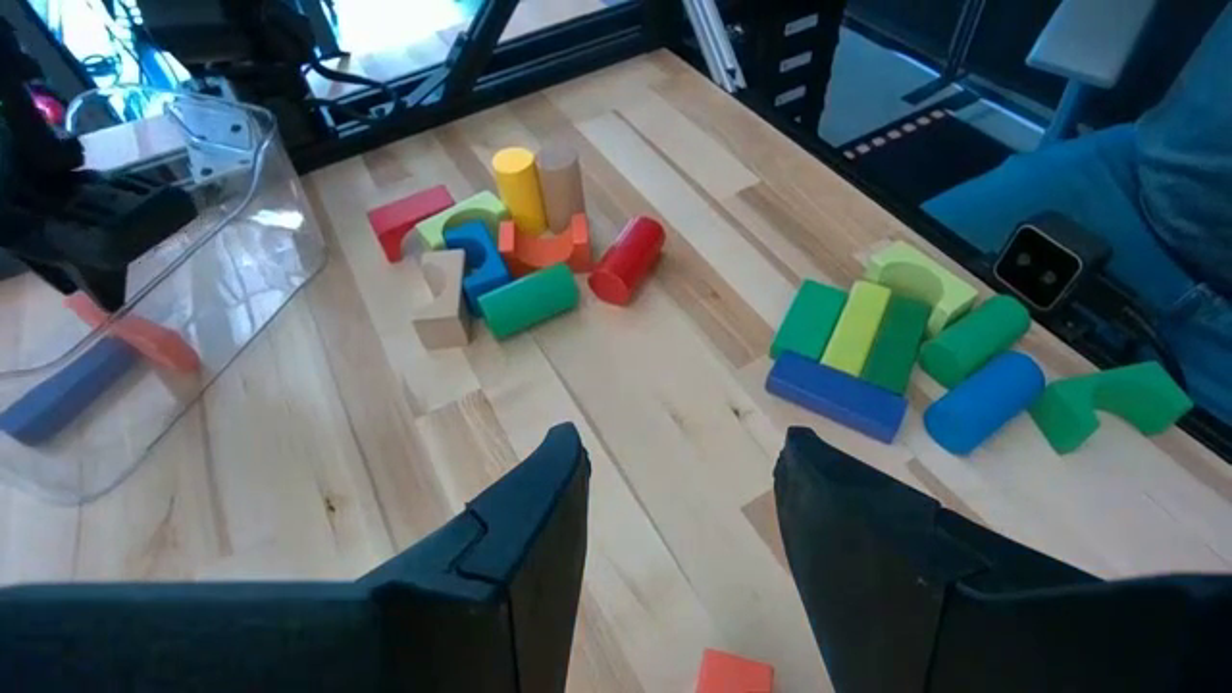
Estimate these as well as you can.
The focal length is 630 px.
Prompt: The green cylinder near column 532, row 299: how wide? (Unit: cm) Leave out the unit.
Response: 3.0

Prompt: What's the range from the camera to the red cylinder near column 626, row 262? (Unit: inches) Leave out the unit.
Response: 16.1

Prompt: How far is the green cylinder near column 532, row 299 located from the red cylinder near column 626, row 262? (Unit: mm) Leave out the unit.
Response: 66

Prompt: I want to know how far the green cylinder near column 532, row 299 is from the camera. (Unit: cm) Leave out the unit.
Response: 39.6

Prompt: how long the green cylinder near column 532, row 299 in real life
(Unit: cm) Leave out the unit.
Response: 6.0

